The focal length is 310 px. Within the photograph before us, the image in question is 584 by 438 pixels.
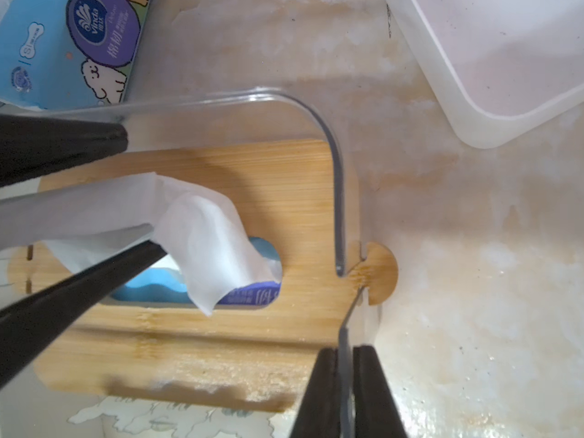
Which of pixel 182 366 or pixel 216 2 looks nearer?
pixel 182 366

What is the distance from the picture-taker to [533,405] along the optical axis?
0.494 ft

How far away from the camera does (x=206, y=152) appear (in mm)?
154

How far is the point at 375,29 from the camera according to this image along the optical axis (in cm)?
18.5

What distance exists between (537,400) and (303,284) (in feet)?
0.461

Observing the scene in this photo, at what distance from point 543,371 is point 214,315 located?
0.562ft

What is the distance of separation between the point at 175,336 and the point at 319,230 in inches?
3.36

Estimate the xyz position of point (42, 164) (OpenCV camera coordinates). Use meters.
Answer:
(-0.087, -0.019, 0.125)

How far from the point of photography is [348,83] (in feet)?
0.636

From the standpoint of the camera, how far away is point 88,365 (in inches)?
7.13

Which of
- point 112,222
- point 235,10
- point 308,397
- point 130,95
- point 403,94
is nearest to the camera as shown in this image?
point 308,397

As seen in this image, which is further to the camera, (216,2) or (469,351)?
(216,2)

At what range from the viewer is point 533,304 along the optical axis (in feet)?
0.492

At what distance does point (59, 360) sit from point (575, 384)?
0.269 meters

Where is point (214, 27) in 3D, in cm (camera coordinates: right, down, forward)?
(-5.8, -13.8, 23.9)

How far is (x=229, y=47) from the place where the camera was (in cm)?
23.3

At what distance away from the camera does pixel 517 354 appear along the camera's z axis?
154 mm

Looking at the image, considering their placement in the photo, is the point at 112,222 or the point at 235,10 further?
the point at 235,10

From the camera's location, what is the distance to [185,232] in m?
0.130

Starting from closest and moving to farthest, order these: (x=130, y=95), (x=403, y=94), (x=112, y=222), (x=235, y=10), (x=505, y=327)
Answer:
(x=112, y=222) → (x=505, y=327) → (x=403, y=94) → (x=235, y=10) → (x=130, y=95)

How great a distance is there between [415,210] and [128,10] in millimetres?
252

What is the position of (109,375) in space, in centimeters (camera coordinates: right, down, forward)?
(-8.9, 7.2, 17.7)

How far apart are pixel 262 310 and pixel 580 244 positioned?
165 millimetres
